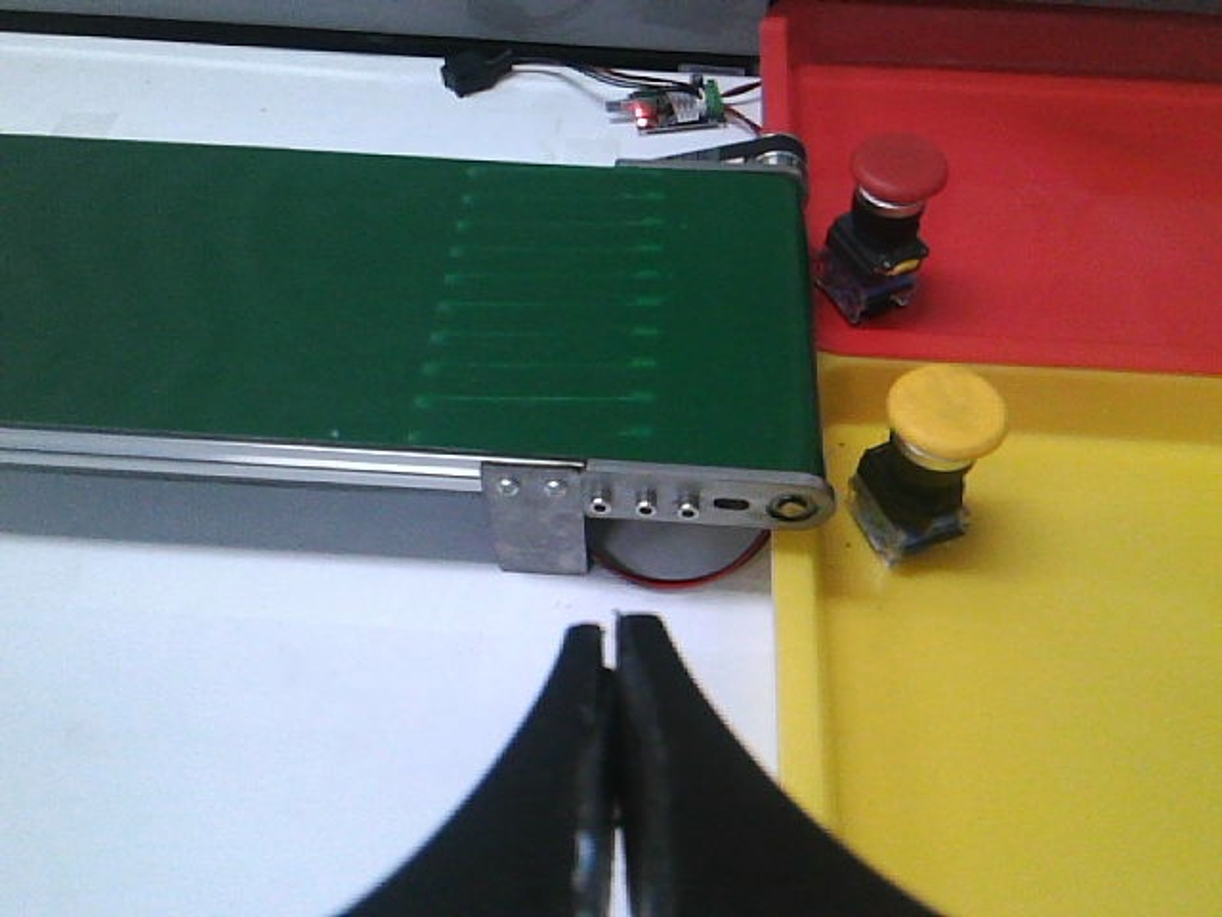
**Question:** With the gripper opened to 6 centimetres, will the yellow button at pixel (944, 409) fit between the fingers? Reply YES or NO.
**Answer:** YES

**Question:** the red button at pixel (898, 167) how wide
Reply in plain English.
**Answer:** The width of the red button at pixel (898, 167) is 3.7 centimetres.

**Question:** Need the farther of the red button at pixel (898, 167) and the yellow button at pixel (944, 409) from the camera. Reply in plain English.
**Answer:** Between the red button at pixel (898, 167) and the yellow button at pixel (944, 409), the more distant from the lens is the red button.

